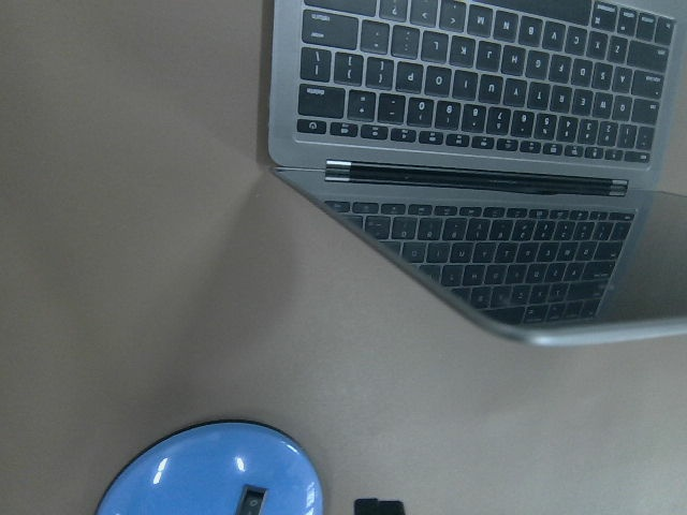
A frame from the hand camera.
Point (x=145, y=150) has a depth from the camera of 26 cm.
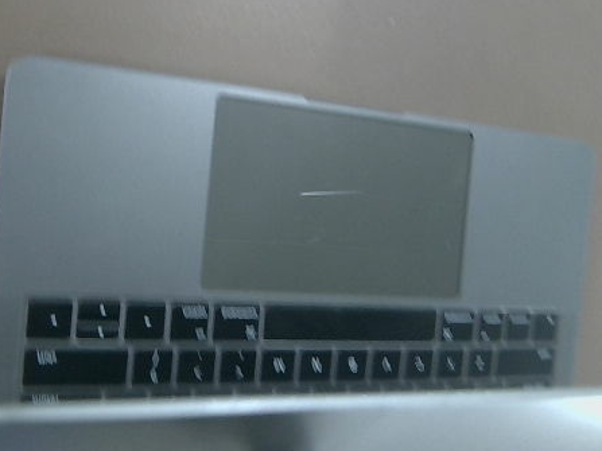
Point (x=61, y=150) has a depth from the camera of 24 cm.
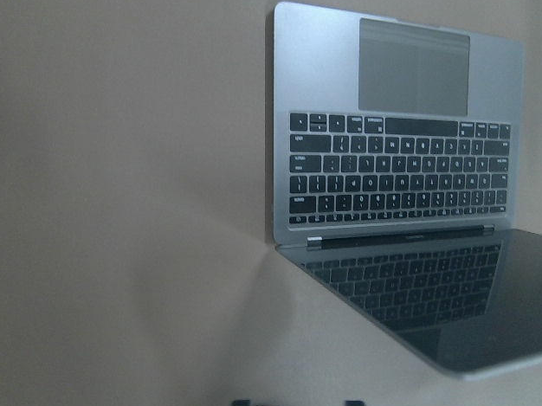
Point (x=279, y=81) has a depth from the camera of 35 cm.
